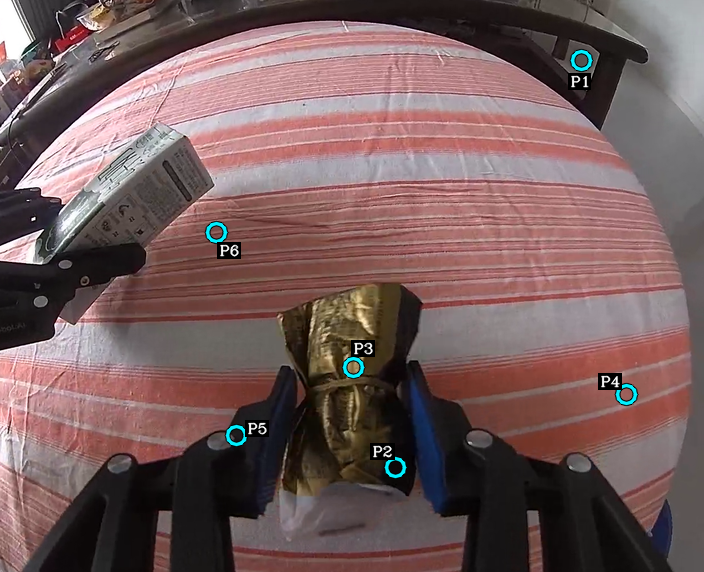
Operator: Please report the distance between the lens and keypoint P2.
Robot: 9.2 cm.
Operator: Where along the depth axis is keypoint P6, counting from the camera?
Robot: 18.8 cm.
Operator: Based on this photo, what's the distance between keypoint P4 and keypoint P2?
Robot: 13.7 cm.
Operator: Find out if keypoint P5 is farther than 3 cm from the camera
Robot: Yes.
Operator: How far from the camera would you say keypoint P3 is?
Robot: 10.5 cm.
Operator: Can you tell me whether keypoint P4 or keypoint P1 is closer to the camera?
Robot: Keypoint P4.
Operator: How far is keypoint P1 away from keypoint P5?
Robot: 226.1 cm.
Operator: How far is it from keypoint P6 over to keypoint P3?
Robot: 12.8 cm.
